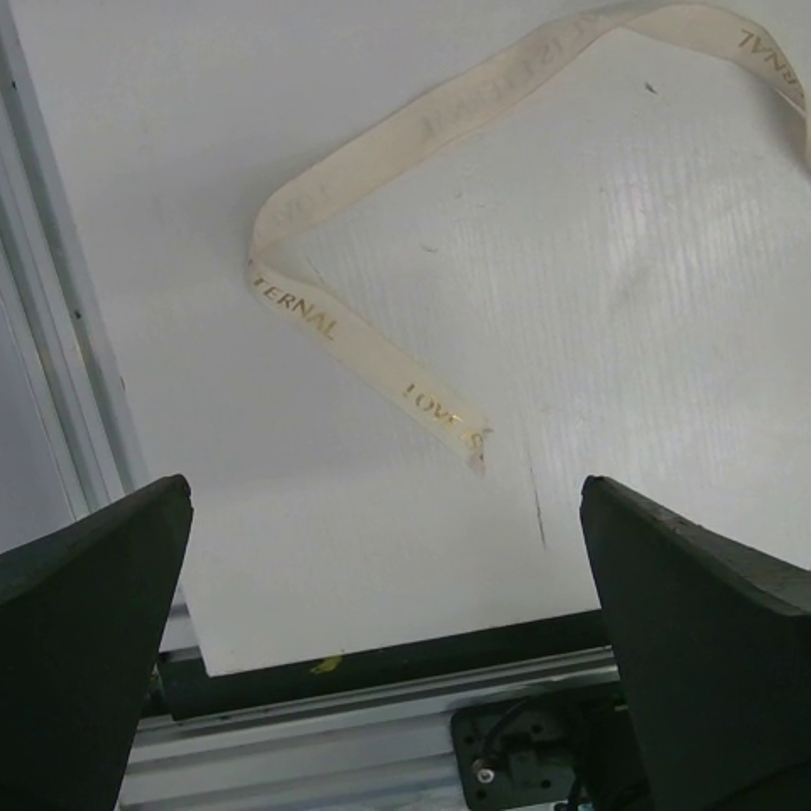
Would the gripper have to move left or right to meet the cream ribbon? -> right
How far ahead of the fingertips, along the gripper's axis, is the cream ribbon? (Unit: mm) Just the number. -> 244
